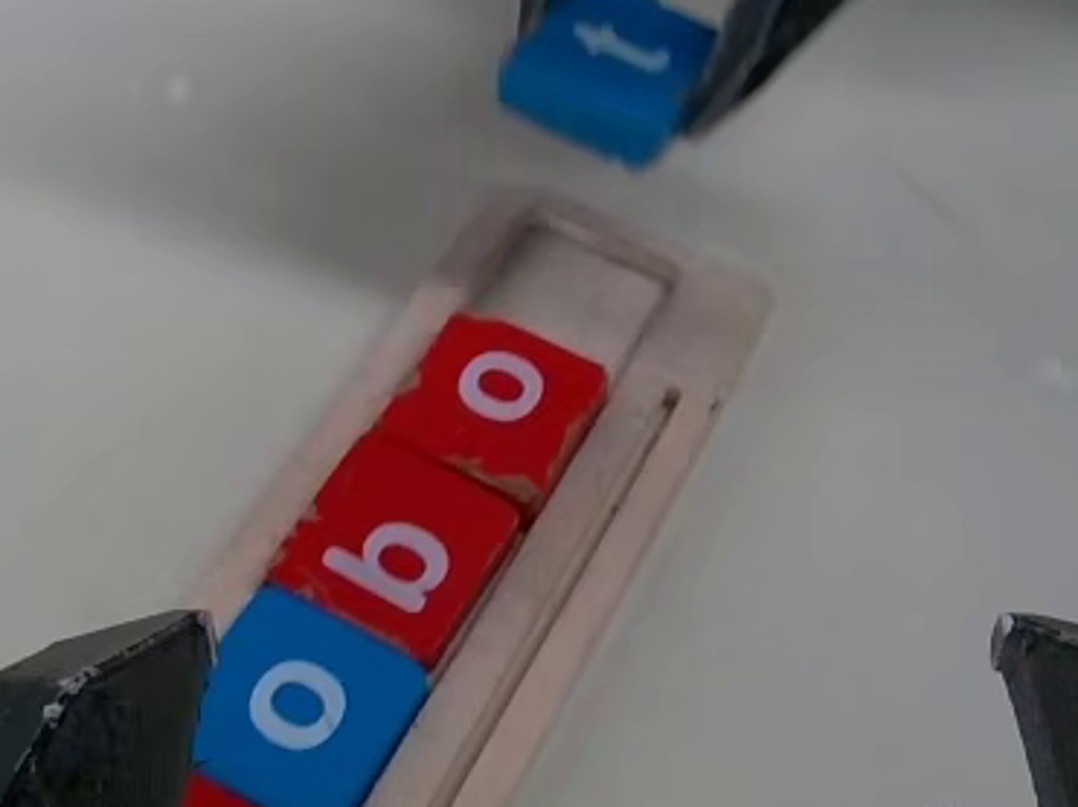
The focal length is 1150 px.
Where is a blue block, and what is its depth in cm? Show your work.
Location: (306, 712)
Opposite edges: (248, 797), (350, 624)
Size in pixels = sqrt((350 - 248)^2 + (797 - 624)^2) = 201 px
Actual size: about 3.1 cm
Depth = focal length * actual size / size in pixels = 1150 * 3.1 / 201 = 17.7 cm
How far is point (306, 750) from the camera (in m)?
0.172
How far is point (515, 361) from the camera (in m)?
0.204
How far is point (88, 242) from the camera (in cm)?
22.1
